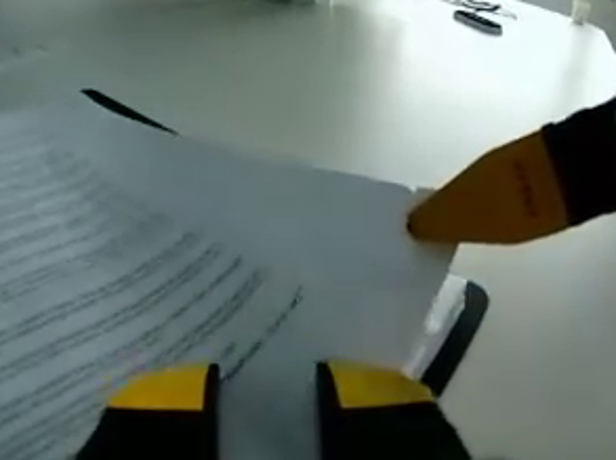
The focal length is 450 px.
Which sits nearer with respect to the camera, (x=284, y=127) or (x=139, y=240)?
(x=139, y=240)

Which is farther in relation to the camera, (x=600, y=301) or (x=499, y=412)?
(x=600, y=301)

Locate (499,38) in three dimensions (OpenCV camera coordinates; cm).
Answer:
(33.5, -31.1, 65.5)

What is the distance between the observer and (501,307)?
0.592 ft

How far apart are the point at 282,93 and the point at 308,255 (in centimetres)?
21.3

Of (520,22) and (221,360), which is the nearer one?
(221,360)

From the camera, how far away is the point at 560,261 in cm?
20.8

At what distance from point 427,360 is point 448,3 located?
102.9 cm

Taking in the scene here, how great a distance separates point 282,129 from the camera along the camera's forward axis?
0.946 ft

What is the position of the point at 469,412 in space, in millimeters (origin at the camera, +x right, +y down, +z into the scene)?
(57, 66, 139)

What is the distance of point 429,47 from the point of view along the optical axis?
1.721 feet

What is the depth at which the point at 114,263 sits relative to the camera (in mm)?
161

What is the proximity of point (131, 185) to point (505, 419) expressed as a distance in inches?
7.57

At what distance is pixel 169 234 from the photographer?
7.04 inches

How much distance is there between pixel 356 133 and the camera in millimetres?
296

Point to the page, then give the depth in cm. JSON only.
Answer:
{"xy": [76, 267], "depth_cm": 15.5}

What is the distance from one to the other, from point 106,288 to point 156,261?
0.077ft

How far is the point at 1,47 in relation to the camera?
1.303 feet
